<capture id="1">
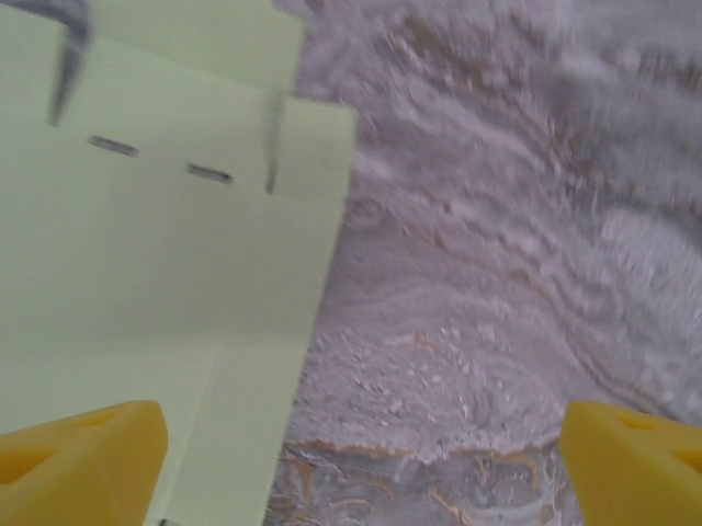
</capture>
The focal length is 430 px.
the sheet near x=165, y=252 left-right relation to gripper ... left
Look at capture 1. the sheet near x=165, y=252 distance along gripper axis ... 0.11 meters
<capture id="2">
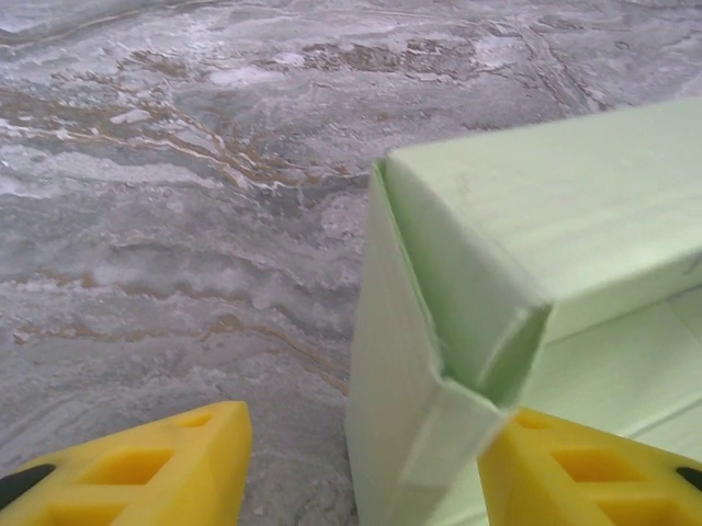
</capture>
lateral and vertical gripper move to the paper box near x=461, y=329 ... 0.01 meters right / 0.04 meters up
